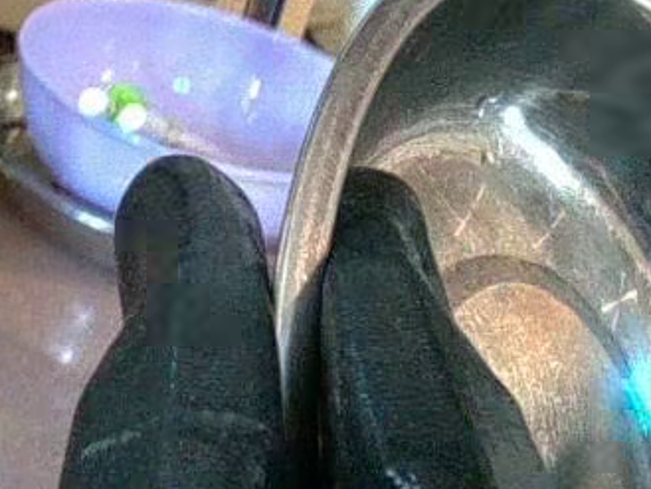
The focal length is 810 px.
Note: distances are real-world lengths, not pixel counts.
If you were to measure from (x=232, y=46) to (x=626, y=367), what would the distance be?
21.8 centimetres

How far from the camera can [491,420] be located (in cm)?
6.6

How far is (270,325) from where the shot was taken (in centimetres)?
7.1

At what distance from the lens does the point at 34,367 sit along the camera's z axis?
0.225 meters

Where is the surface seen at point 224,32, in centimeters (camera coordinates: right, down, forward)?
(-4.4, -9.2, 34.0)

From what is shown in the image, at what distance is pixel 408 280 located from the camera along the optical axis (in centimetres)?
7.5

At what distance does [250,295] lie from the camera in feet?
0.238

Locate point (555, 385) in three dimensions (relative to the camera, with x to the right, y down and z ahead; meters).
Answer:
(0.045, 0.028, 0.169)

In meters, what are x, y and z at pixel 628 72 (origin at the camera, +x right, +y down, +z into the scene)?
(0.061, -0.035, 0.170)

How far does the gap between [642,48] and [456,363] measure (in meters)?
0.120

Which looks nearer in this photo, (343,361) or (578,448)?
(343,361)

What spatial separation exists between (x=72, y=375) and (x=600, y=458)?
0.140 meters

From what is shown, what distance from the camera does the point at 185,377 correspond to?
0.063 m

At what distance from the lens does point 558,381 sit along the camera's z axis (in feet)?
0.559

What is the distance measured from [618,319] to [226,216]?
5.06 inches

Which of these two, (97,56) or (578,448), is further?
(97,56)

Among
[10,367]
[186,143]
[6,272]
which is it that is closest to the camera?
[10,367]

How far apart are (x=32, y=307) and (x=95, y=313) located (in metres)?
0.020

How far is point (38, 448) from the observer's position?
0.661 feet

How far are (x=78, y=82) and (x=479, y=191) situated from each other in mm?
182

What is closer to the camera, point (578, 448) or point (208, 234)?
point (208, 234)

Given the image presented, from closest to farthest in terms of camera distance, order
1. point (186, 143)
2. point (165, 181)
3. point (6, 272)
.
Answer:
point (165, 181) < point (6, 272) < point (186, 143)

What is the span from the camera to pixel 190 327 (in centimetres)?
6.7
